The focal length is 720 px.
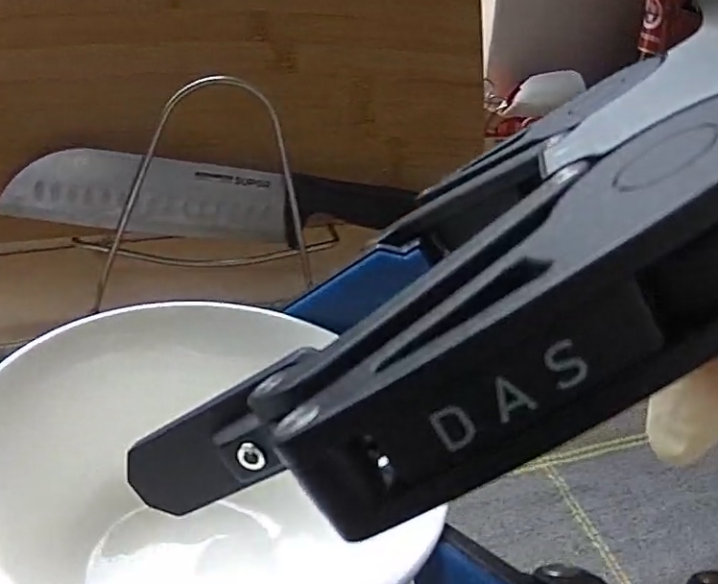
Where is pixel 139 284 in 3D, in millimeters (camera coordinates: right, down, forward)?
(-147, -6, 467)

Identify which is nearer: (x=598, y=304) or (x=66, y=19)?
(x=598, y=304)

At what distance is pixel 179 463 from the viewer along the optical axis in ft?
0.441

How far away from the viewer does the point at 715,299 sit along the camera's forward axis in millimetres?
77

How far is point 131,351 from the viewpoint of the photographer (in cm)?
18.2

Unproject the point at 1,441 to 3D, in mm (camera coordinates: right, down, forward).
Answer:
(-81, 34, 147)

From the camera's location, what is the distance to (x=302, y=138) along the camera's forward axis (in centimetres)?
45.3

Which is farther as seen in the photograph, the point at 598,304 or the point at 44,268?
the point at 44,268

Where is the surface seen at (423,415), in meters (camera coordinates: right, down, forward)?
(0.008, 0.015, 0.088)

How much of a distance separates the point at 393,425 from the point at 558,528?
11.07 inches

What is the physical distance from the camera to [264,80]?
0.436m

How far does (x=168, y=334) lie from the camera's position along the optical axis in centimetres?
18.6

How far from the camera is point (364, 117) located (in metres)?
0.469

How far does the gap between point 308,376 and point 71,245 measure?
0.456 meters

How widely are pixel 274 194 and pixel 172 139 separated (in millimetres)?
71

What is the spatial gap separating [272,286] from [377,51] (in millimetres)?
176

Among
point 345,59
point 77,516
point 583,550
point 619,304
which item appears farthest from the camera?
point 345,59

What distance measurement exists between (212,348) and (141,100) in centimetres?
27.0

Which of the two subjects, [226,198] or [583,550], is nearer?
[583,550]

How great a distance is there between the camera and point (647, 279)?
0.079 meters

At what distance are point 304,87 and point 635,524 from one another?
0.324m

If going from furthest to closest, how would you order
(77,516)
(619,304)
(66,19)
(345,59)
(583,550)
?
(345,59) → (66,19) → (583,550) → (77,516) → (619,304)

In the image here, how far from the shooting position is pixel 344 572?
0.152 metres
